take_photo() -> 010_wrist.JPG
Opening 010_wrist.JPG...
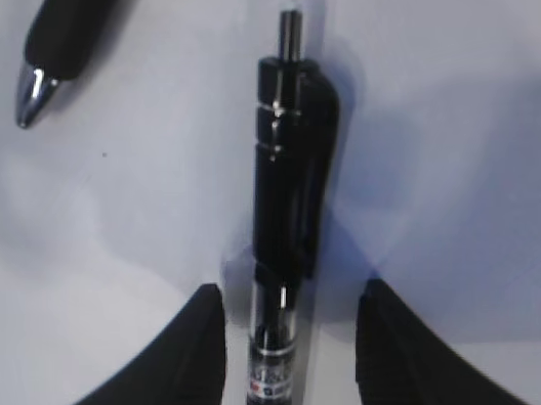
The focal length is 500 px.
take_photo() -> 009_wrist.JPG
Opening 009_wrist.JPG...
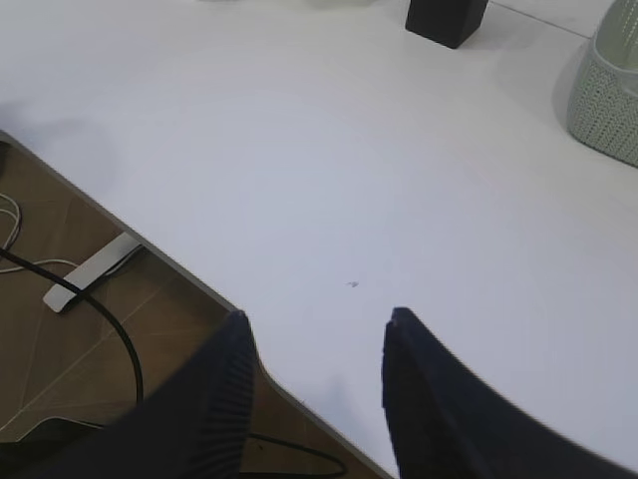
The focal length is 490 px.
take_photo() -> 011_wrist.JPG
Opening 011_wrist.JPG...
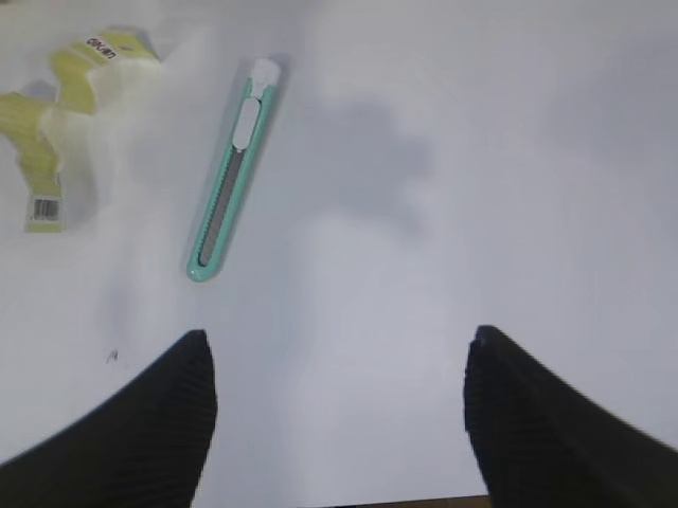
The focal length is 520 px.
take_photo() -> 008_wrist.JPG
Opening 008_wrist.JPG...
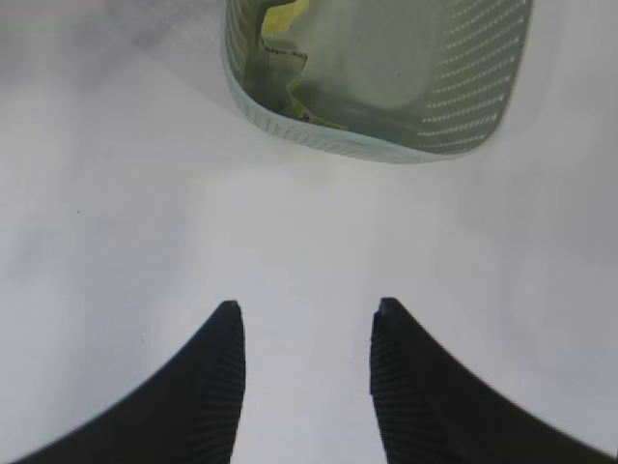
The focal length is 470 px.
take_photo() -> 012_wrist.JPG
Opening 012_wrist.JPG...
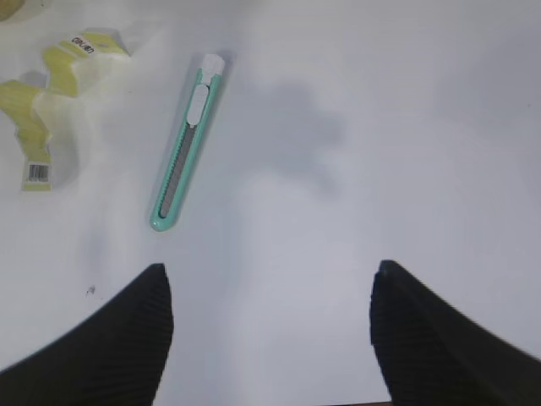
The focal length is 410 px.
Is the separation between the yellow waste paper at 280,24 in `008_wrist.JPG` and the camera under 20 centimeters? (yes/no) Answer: No
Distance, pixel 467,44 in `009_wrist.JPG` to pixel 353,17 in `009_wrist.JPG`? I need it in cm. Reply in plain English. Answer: It comes to 14.9 centimeters.
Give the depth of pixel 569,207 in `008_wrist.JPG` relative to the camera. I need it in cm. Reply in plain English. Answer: Somewhere near 35.1 centimeters.
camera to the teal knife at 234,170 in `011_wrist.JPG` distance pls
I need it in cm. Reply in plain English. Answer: Maybe 28.3 centimeters.
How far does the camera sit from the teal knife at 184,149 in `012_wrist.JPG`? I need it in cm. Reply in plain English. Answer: The depth is 28.5 centimeters.
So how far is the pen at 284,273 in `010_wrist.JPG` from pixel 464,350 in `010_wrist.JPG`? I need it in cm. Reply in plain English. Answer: Straight line: 5.0 centimeters.
